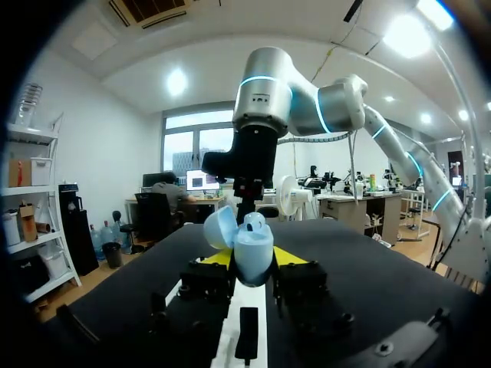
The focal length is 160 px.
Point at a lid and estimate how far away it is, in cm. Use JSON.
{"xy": [220, 226], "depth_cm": 10.0}
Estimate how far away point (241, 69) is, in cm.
181.0
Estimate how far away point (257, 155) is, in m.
0.225
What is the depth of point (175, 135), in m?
2.938
